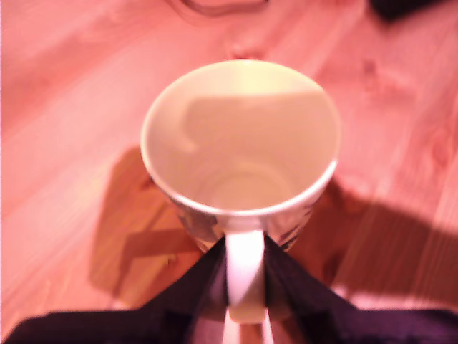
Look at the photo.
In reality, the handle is 1.3 centimeters wide.
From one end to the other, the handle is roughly 3.9 centimeters.
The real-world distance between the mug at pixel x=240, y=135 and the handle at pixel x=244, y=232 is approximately 7.9 centimeters.
